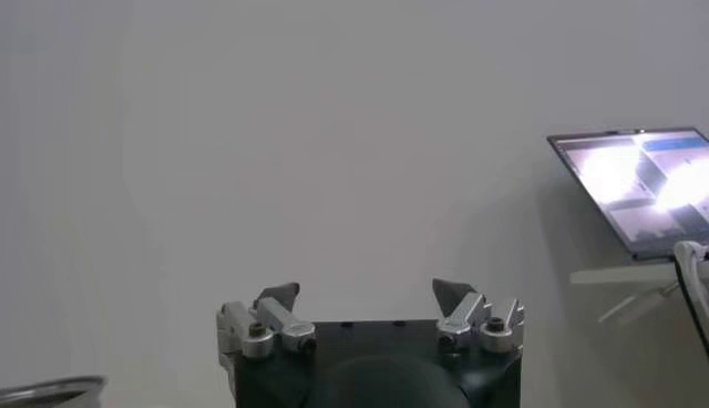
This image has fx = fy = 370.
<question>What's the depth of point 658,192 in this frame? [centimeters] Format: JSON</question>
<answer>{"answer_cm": 64.6}</answer>
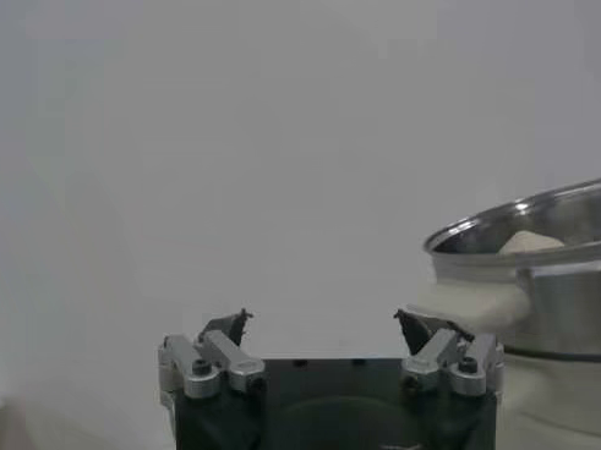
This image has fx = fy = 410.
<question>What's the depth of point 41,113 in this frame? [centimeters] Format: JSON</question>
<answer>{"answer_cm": 59.0}</answer>
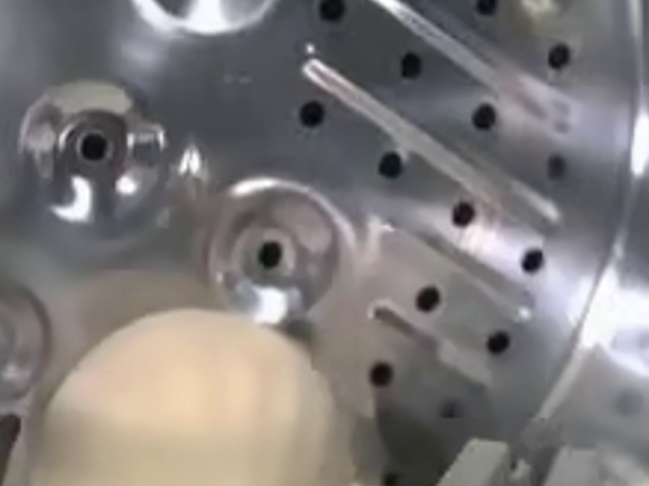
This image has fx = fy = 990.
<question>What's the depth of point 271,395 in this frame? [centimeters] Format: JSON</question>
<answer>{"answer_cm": 25.3}</answer>
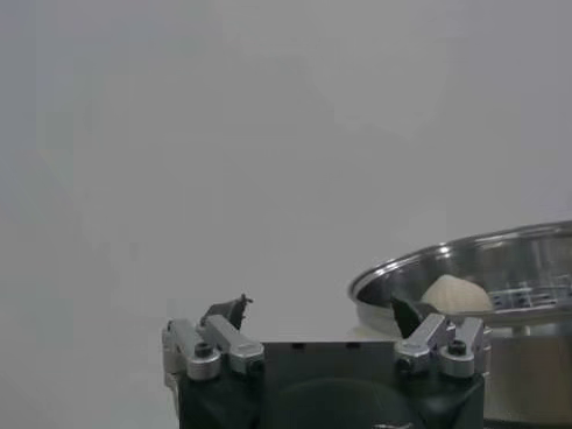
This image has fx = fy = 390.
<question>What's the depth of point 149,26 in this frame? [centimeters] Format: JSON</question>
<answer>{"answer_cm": 60.8}</answer>
